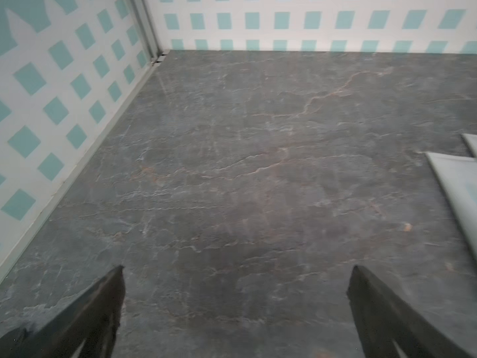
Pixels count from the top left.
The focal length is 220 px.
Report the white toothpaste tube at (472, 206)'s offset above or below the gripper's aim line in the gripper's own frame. In the tool frame, the vertical correction needed to align with the white toothpaste tube at (472, 206) is 0.050 meters down.
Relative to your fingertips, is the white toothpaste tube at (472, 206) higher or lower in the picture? The white toothpaste tube at (472, 206) is higher in the picture.
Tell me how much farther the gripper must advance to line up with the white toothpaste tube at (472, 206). The white toothpaste tube at (472, 206) is 0.113 meters ahead.
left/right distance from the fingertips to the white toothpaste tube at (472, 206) Around 0.235 meters right.
